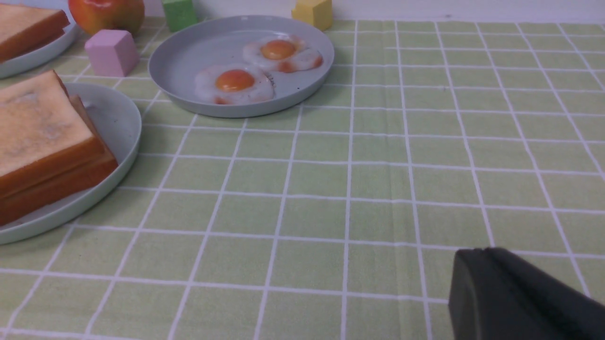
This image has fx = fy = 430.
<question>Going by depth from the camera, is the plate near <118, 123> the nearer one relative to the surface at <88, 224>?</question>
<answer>no</answer>
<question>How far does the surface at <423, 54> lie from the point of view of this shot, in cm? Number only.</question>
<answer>47.2</answer>
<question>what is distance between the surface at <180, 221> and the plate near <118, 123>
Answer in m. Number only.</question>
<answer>0.139</answer>
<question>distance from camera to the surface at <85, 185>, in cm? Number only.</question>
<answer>32.3</answer>
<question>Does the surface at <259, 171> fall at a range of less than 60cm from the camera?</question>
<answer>yes</answer>
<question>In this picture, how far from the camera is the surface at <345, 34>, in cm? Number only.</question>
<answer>51.2</answer>
